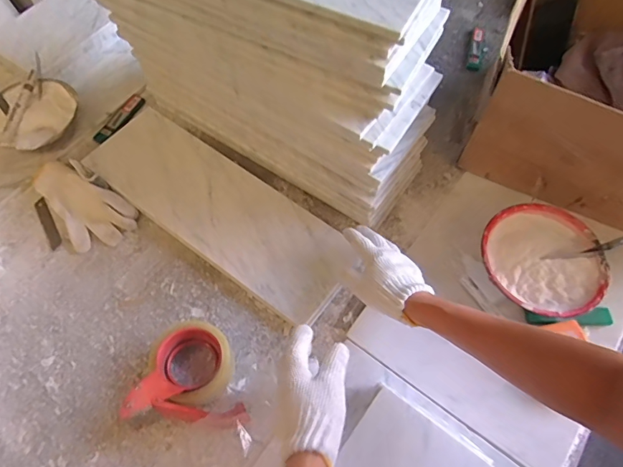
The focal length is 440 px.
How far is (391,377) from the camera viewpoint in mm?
566

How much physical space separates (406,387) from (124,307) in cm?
40.7

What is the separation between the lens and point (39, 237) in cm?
67.3

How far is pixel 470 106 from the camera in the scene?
0.788 metres

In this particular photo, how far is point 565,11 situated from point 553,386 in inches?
23.35

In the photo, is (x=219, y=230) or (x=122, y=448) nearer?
(x=122, y=448)

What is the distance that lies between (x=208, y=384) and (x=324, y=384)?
199 mm

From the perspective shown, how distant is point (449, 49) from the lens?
85.6cm

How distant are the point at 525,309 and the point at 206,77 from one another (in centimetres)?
54.0

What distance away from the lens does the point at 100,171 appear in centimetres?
70.8

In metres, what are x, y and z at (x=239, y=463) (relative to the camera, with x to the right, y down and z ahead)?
(-0.089, 0.282, 0.524)

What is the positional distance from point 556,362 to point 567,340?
0.072 feet

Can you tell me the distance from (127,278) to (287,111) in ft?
1.101

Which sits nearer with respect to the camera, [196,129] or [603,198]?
[603,198]

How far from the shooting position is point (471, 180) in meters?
0.704

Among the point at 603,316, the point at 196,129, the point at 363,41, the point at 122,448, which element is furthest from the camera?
the point at 196,129

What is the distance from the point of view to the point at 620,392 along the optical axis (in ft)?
1.081

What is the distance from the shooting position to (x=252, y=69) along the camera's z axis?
0.570m

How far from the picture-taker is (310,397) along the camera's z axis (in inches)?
15.99

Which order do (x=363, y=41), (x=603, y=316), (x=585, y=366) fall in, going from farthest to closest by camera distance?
(x=603, y=316) > (x=363, y=41) > (x=585, y=366)

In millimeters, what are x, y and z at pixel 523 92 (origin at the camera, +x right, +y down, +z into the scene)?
(264, -175, 552)

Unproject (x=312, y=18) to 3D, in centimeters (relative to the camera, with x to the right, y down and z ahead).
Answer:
(0.1, -22.8, 47.5)

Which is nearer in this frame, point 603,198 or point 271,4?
point 271,4
